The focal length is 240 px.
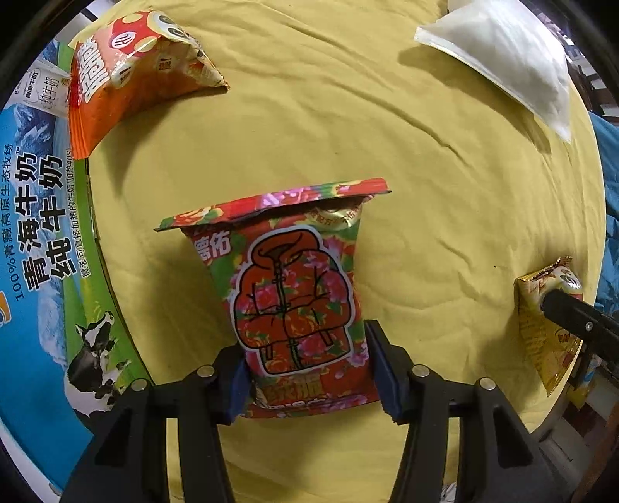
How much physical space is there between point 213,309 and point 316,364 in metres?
0.061

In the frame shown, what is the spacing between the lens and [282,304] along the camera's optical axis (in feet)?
0.248

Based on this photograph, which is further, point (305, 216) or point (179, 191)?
point (179, 191)

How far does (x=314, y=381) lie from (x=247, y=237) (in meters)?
0.058

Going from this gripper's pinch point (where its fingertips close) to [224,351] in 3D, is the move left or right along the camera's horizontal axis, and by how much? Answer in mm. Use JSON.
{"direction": "left", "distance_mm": 33}

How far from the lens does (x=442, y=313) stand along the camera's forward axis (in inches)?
4.31

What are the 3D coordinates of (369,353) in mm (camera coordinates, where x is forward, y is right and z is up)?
(86, 23, -36)

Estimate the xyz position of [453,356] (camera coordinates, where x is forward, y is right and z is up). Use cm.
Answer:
(11.0, 8.1, -5.4)

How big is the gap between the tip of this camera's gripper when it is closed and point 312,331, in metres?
0.054

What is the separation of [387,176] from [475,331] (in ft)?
0.332

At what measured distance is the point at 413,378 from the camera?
0.209 ft

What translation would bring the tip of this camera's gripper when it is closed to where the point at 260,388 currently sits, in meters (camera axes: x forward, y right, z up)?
(-0.050, -0.019, -0.014)

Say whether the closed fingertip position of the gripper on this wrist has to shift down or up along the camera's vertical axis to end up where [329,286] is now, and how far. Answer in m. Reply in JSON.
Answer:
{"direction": "up", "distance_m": 0.027}

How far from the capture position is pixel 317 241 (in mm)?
72

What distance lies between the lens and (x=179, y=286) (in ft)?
0.362

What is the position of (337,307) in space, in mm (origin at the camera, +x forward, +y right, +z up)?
(77, 9, -15)

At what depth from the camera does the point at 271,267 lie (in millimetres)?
73

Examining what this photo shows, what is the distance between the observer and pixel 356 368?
0.268 ft

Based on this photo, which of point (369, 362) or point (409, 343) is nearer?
point (369, 362)

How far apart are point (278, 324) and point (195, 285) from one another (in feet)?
0.195

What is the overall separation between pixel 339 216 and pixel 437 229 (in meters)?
0.069

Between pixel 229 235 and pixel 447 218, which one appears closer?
pixel 229 235

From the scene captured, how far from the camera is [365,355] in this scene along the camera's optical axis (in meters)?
0.081

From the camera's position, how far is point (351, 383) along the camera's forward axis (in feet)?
0.272

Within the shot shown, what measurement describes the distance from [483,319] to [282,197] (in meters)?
0.128
